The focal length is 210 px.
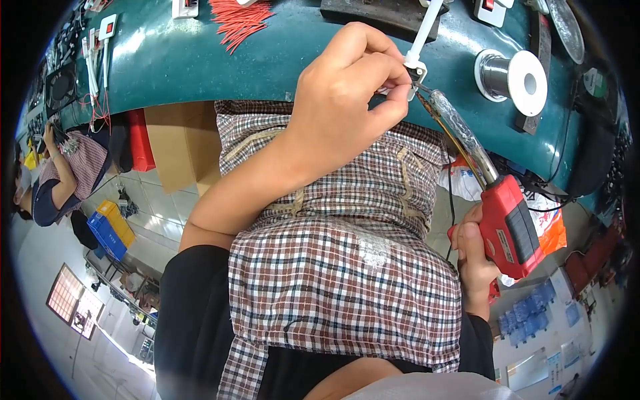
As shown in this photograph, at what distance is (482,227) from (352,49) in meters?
0.179

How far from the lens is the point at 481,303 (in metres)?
0.201

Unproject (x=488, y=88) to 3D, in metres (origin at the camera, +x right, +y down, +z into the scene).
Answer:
(0.183, -0.123, 0.150)

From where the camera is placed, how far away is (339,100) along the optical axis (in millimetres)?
111

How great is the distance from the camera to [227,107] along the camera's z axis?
0.320 m

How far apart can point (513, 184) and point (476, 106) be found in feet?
0.426

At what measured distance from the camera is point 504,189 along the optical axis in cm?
10.3

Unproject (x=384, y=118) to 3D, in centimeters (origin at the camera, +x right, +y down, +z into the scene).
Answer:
(4.6, -6.1, 14.6)

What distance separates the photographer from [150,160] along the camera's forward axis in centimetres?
52.9

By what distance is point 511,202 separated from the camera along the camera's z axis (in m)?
0.100

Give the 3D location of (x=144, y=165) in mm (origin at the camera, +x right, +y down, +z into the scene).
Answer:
(-707, -128, 561)

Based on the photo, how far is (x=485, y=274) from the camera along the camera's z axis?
150mm

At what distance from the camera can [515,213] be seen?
0.098 meters

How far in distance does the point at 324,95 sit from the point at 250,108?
23.5 cm

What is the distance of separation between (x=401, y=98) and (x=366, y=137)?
0.154 feet

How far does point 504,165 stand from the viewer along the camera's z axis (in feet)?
1.099
